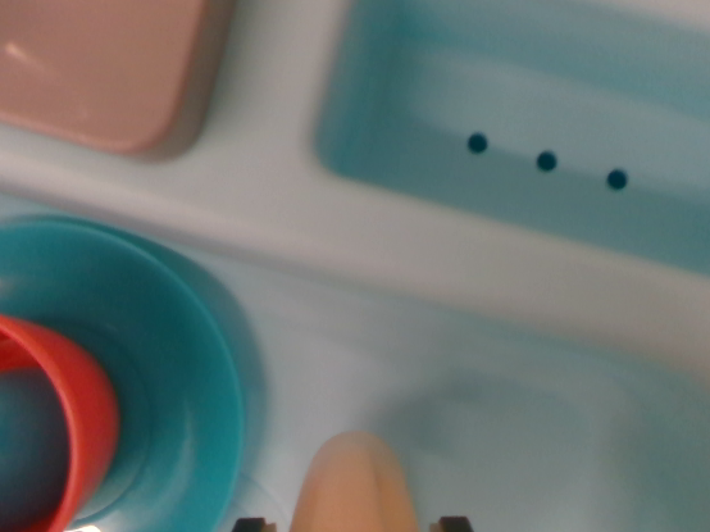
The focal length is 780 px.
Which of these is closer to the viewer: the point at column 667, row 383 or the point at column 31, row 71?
The point at column 31, row 71

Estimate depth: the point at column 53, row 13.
4.8in

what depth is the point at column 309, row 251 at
5.4in

